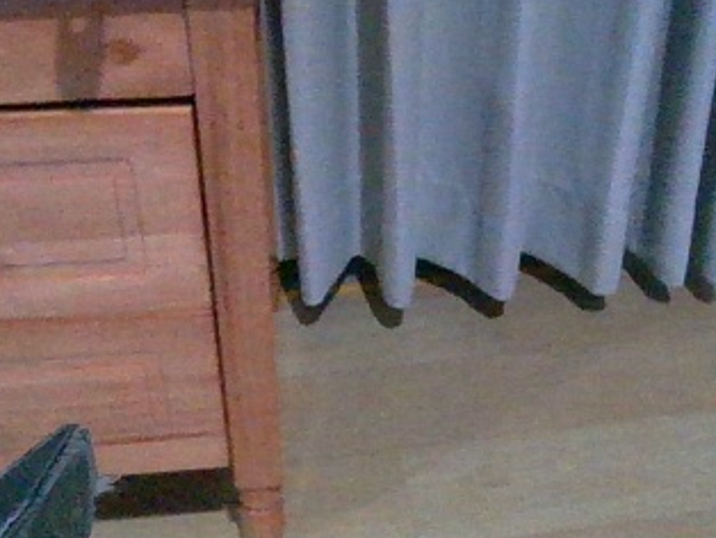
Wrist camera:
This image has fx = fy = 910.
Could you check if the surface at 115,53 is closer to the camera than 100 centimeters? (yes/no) yes
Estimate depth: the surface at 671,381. 99.9 centimeters
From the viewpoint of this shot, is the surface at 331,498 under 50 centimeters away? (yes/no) no
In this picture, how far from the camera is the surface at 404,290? 95.8 centimeters
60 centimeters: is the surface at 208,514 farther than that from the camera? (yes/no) yes
